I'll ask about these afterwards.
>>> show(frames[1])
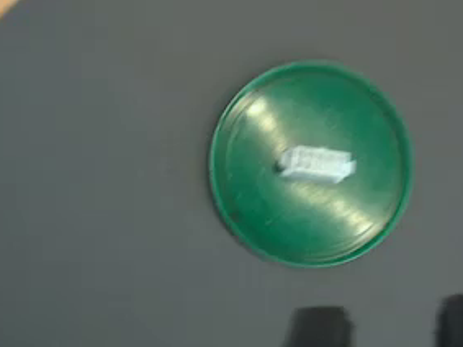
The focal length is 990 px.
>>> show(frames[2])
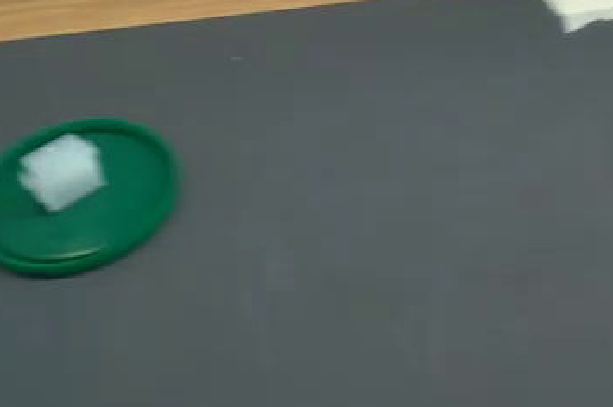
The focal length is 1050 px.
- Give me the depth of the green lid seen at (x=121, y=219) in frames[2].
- Around 44.7 cm
